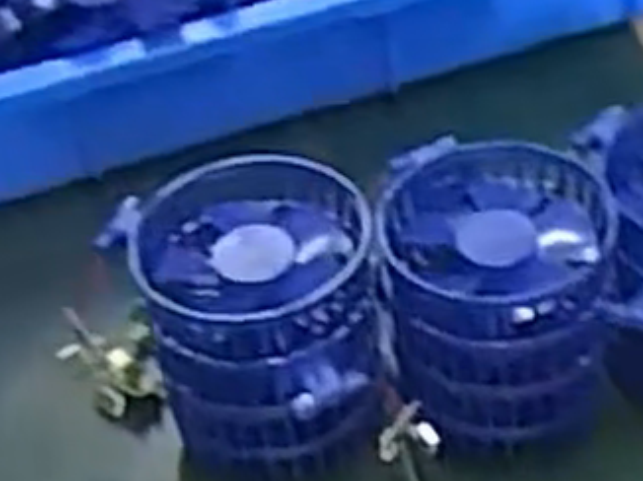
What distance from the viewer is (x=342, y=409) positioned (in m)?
0.56

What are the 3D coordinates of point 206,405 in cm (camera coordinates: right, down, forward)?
(-4.4, 6.3, 57.6)

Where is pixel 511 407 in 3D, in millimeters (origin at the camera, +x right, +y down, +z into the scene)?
(73, 64, 573)

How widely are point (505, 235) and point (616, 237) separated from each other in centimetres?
4.3

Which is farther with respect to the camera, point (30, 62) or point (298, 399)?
point (30, 62)

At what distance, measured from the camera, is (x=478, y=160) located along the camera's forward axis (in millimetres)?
605

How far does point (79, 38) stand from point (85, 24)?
0.01 m

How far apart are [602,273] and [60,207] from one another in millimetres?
256

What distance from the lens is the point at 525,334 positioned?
56.3 centimetres

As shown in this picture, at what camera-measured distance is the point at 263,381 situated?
560 millimetres

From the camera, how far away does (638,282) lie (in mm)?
566

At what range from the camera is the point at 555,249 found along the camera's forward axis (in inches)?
22.52

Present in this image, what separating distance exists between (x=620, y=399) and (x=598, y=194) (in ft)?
0.26

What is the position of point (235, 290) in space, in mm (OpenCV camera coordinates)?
(-32, 19, 571)

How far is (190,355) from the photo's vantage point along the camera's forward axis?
1.857 feet

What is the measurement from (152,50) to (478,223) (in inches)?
8.20

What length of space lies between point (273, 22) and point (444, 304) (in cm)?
20.5

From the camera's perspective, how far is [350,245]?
0.58m

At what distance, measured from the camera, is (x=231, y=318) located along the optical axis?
1.853ft

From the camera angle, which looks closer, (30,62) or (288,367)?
(288,367)
